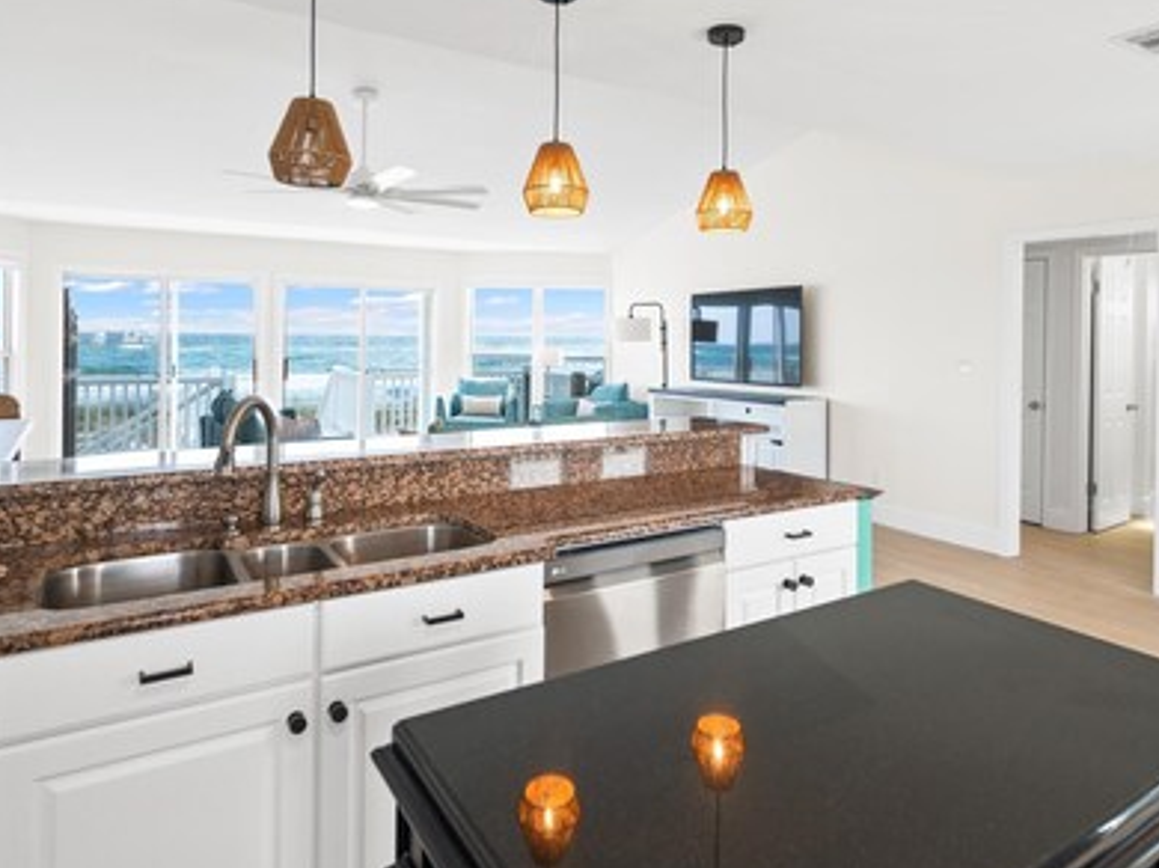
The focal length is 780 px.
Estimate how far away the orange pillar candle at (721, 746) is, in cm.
90.5
